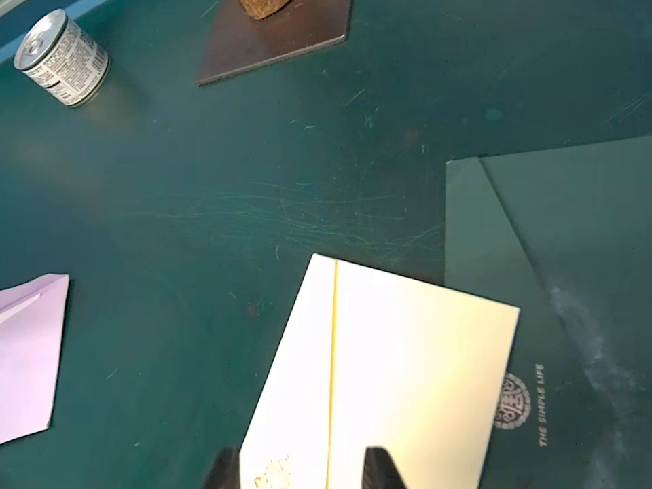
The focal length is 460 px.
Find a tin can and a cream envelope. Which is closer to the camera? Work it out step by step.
Tin can: pixel (63, 60), depth ≈ 48.1 cm
Cream envelope: pixel (393, 348), depth ≈ 22.5 cm
Comparison: 22.5 < 48.1
Closer to the camera: cream envelope
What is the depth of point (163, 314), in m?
0.31
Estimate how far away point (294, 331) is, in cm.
25.6
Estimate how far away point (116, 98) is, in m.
0.47
